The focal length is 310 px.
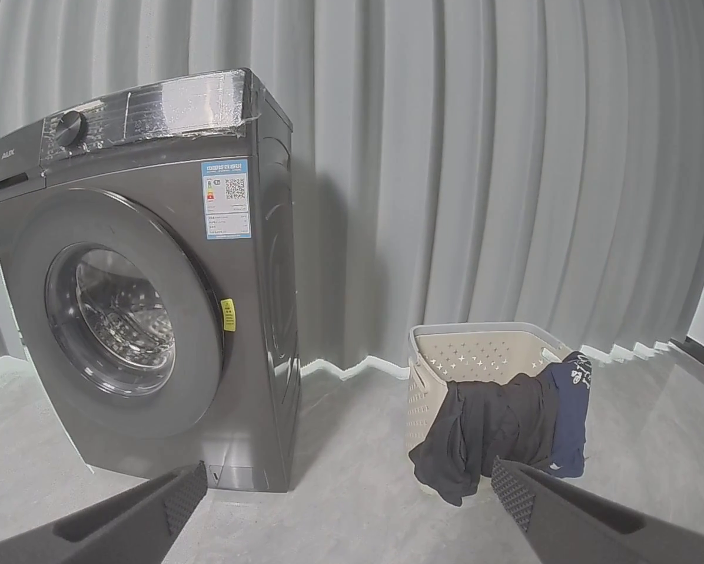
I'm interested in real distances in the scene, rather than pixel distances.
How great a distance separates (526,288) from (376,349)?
2.130ft

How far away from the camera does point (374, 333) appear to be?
1.137 m

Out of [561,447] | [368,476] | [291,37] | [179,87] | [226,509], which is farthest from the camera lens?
[291,37]

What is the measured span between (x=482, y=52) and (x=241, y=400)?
116.4 cm

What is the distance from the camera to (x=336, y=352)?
1089mm

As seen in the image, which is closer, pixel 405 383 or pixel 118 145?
pixel 118 145

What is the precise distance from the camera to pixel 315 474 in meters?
0.687

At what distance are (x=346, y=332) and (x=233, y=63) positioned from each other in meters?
0.943

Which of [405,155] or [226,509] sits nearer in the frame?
[226,509]

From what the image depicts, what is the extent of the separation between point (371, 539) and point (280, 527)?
0.202 m

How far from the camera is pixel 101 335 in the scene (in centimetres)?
55.3

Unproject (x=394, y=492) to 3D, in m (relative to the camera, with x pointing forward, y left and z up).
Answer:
(0.638, -0.107, -0.507)

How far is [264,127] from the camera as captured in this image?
1.439 ft

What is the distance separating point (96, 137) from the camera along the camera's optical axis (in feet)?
1.162

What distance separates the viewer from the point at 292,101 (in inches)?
32.75

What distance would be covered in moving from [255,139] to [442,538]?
2.725ft

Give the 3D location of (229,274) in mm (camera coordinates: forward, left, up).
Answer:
(442, 184, 14)

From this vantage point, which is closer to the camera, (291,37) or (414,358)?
(414,358)

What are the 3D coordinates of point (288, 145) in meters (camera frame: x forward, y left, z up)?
(0.690, 0.147, 0.325)

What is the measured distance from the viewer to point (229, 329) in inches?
18.41

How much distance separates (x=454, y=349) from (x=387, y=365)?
0.440m

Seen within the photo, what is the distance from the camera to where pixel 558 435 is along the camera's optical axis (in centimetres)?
50.1

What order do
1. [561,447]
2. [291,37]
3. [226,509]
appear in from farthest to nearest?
[291,37] > [226,509] > [561,447]
